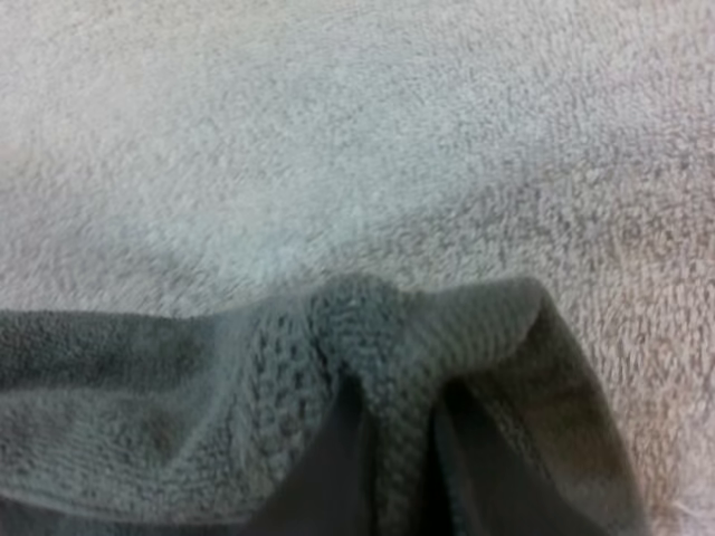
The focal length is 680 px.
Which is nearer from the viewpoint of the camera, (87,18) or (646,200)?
(646,200)

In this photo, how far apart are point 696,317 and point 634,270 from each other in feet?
0.061

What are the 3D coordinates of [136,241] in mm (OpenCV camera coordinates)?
(-89, -14, 265)

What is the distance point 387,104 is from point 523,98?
4.3cm

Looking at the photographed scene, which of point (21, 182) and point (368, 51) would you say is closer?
point (368, 51)

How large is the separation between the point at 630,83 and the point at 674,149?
2.1cm

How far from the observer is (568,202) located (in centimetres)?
18.5

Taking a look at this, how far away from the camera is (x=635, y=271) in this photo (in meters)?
0.176

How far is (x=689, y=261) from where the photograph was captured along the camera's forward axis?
0.170 m

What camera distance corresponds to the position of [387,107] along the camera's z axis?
211mm

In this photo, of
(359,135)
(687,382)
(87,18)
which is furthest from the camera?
(87,18)

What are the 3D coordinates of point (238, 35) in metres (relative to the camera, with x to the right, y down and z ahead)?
(-0.045, -0.085, 0.240)

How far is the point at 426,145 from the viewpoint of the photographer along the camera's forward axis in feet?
0.673

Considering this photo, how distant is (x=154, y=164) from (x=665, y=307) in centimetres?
18.5

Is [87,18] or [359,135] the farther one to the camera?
[87,18]

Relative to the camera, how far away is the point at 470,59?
19.8 centimetres

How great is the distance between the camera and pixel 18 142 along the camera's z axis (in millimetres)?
300

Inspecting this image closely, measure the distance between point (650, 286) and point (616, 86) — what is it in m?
0.053

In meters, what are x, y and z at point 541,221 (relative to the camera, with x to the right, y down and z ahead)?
(0.048, -0.016, 0.188)

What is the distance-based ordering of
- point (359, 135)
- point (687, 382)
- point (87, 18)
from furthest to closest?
point (87, 18) > point (359, 135) > point (687, 382)

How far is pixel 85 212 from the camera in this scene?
0.279 metres

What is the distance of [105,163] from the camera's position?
0.273 meters

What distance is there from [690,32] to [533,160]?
0.048 meters
